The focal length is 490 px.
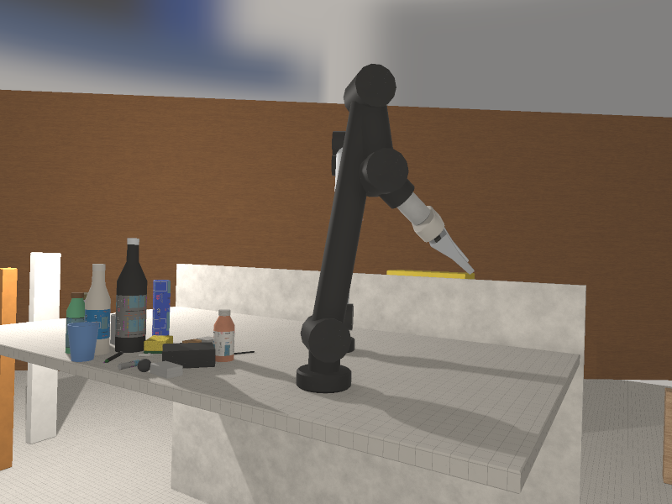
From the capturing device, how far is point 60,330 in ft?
5.155

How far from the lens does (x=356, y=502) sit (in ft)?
5.852

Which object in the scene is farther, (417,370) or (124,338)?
(124,338)

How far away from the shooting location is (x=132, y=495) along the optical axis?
2.226m

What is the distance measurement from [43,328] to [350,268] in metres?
1.193

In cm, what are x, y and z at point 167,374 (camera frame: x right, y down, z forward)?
(-35.9, 26.1, 103.4)

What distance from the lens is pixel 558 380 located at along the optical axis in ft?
3.619

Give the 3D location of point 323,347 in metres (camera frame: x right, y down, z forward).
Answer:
(-0.024, 0.189, 0.962)

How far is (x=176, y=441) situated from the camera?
2280 millimetres

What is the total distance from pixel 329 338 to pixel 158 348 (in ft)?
1.816

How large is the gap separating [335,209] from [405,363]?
47.6 cm

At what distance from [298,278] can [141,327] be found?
744 mm

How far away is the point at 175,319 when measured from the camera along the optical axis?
187.3 centimetres

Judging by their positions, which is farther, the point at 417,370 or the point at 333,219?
the point at 417,370

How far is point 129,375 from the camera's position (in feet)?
3.460

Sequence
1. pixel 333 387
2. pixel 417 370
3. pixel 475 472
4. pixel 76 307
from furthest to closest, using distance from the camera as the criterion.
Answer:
pixel 76 307, pixel 417 370, pixel 333 387, pixel 475 472

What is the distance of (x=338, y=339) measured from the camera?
970mm

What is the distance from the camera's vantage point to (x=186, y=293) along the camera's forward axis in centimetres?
226.0

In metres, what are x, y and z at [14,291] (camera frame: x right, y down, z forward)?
(-1.629, 0.202, 2.460)

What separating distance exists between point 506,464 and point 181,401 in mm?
619

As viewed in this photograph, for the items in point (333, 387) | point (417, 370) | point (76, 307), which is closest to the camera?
point (333, 387)

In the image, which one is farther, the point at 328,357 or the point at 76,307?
the point at 76,307

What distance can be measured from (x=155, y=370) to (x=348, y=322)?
0.516 meters
